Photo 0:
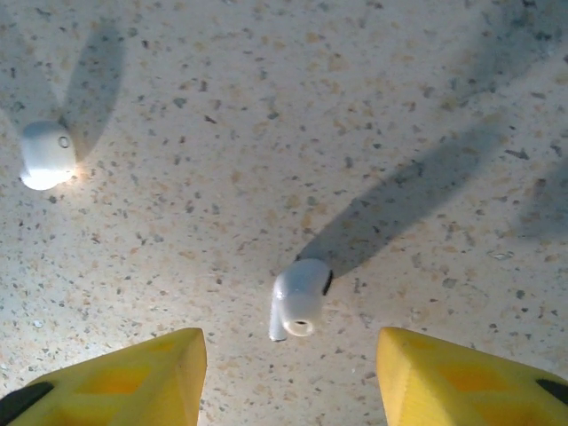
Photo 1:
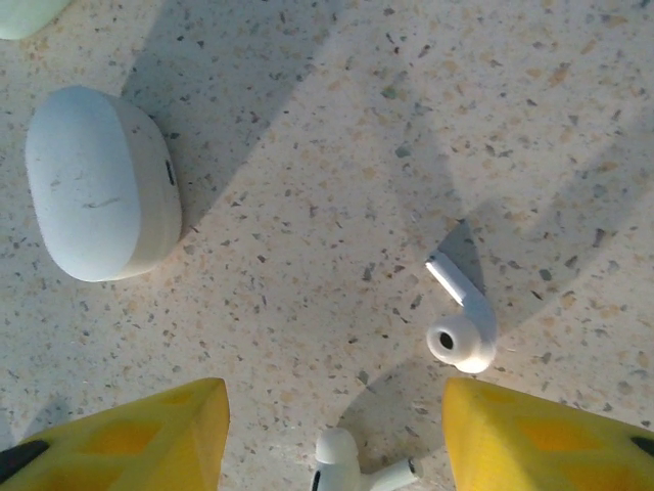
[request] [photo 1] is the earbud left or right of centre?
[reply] right
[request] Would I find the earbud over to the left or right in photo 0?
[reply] left
